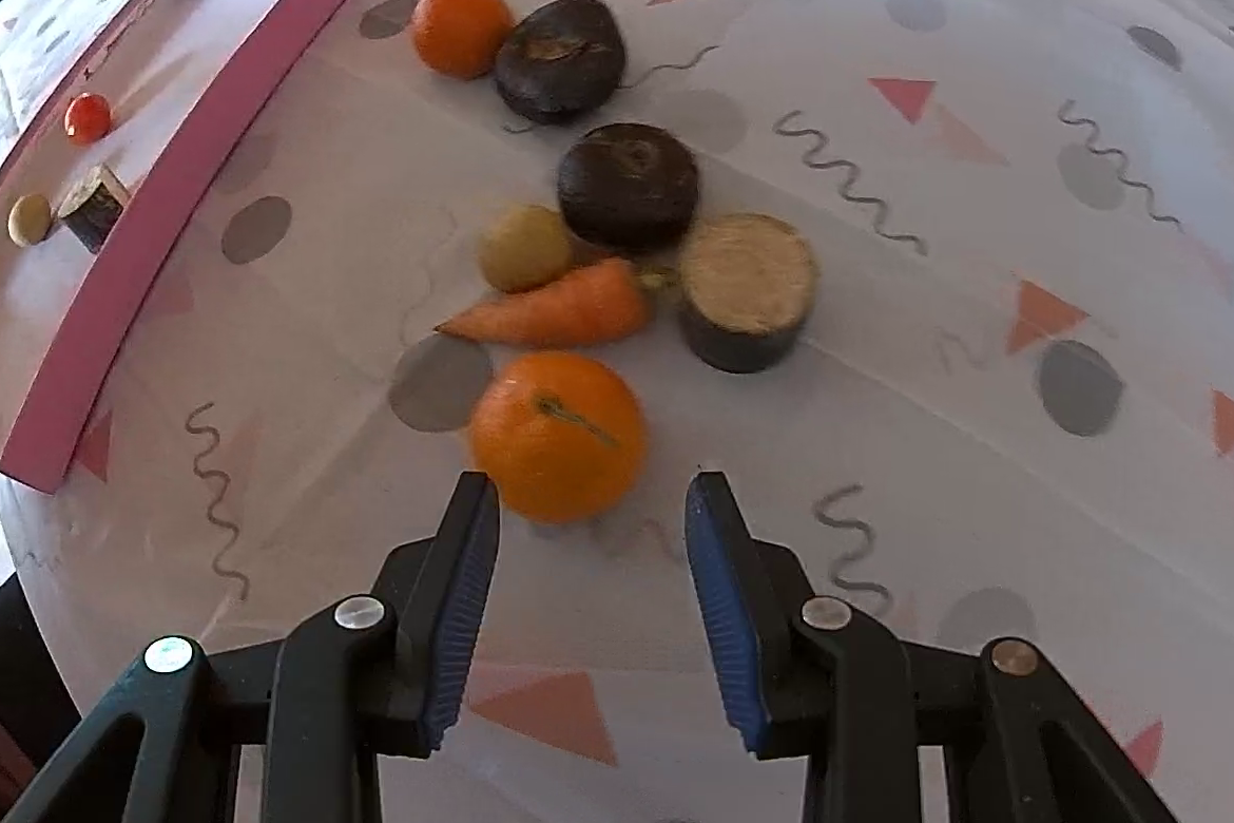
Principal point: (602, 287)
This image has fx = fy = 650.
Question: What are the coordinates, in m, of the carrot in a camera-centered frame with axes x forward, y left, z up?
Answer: (0.168, -0.003, 0.004)

